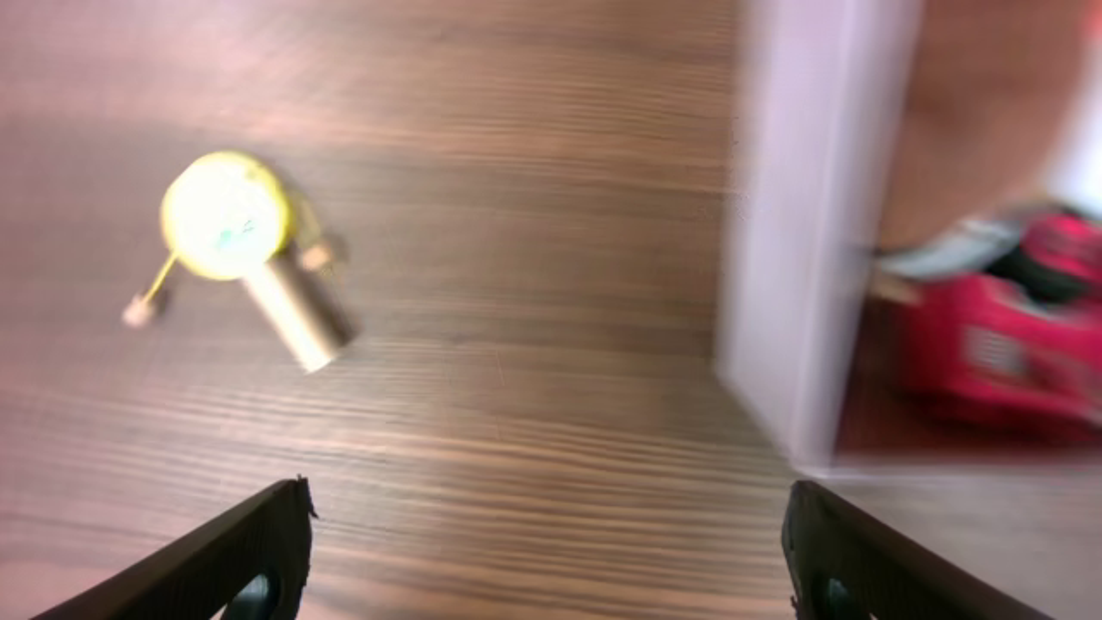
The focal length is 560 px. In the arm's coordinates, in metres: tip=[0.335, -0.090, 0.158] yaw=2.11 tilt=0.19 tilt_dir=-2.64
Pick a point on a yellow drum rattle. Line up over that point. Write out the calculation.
Yellow drum rattle: pixel (228, 214)
Going straight down, the gripper lands at: (548, 286)
Error right in the picture: about -0.138 m
Error up in the picture: about 0.034 m
Picture right, in the arm's axes = (cos(yaw), sin(yaw)) = (cos(2.11), sin(2.11)) = (-0.513, 0.858)
Picture up, in the arm's axes = (-sin(yaw), cos(yaw)) = (-0.858, -0.513)
Move = error right * picture right + error up * picture up = -0.138 * (-0.513, 0.858) + 0.034 * (-0.858, -0.513) = (0.042, -0.136) m
New position = tip + move = (0.335, -0.090) + (0.042, -0.136) = (0.377, -0.226) m
Distance to move = sqrt(0.042^2 + (-0.136)^2) = 0.142 m
Lined up to begin with (within 0.02 m)? 0.142 >= 0.02, so no
